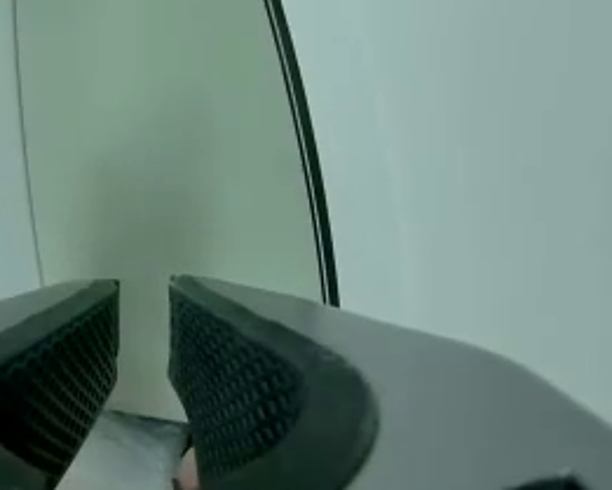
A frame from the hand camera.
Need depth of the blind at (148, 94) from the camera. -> The z-distance from the camera to the blind at (148, 94) is 69.2cm.
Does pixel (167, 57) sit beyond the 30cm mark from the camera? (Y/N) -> Y.
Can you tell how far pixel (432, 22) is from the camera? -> Pixel (432, 22) is at a depth of 47.5cm.
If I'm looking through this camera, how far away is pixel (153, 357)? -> In this image, the depth of pixel (153, 357) is roughly 86.0cm.
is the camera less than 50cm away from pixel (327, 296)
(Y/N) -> N.
